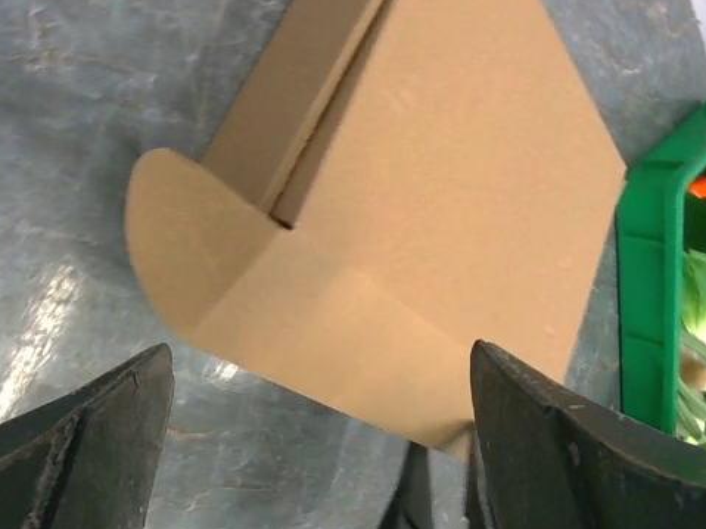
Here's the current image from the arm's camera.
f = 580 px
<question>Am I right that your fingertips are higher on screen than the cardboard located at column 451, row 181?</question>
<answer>No.</answer>
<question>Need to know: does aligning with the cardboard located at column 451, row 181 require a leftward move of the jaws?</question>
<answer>No.</answer>
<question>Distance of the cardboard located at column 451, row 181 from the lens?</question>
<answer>27.4 centimeters.</answer>
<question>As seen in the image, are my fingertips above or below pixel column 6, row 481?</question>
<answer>Above.</answer>
